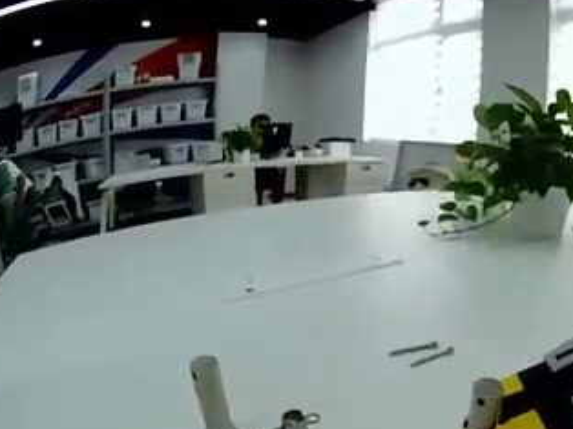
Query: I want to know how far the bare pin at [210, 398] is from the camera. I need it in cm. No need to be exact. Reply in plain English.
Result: Depth: 23 centimeters.
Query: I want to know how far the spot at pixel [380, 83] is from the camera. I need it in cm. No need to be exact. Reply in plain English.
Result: Depth: 417 centimeters.
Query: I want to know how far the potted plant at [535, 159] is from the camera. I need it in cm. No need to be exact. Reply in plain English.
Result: Depth: 68 centimeters.
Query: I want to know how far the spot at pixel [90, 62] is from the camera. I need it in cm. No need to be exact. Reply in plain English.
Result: Depth: 482 centimeters.
